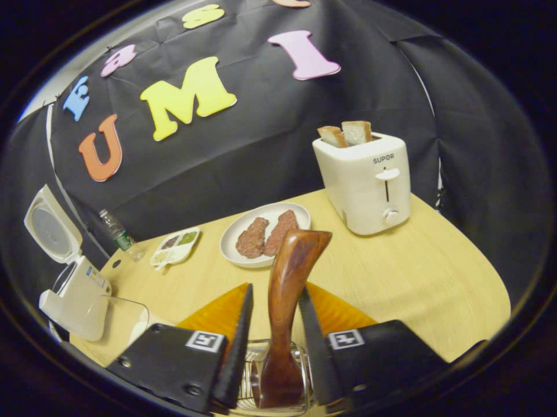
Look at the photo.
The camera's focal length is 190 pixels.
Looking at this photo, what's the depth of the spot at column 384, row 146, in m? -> That's 0.219 metres.
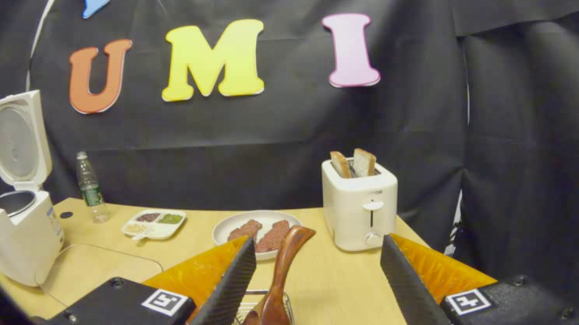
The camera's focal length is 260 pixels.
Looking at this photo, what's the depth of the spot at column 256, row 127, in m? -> That's 0.780 metres.
